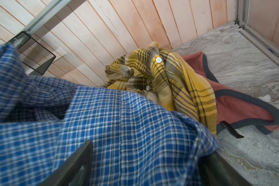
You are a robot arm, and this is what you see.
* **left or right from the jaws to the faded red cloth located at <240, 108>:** Right
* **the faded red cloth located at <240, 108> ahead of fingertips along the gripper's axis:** 16.0 centimeters
